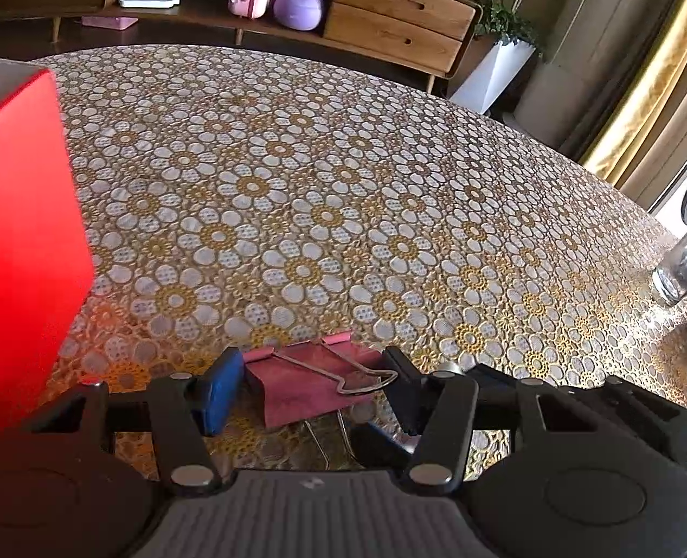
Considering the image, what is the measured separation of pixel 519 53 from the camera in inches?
51.05

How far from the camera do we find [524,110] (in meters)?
1.530

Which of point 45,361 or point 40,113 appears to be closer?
point 40,113

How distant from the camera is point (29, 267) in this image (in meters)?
0.104

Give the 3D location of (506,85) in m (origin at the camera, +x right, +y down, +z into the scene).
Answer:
(0.692, -0.784, 1.451)

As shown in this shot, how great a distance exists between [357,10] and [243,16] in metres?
0.412

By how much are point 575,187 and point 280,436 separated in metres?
0.392

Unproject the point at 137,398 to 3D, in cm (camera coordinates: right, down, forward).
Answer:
(-5.1, 3.1, 8.9)

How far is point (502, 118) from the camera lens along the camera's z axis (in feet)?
5.319

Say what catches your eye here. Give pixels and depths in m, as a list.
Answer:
- pink binder clip (311, 386): 0.151 m
- wood sideboard (398, 23): 1.200 m
- round table (371, 201): 0.257 m

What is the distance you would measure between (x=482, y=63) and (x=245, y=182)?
1450mm

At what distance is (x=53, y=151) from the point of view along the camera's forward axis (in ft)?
0.331

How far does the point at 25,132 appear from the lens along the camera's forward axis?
82 mm

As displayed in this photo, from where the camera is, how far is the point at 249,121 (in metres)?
0.274

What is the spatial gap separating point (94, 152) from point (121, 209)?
59 mm

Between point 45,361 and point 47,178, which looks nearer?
point 47,178

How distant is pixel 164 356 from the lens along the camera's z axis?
0.158 m

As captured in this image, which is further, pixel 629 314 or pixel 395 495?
pixel 629 314
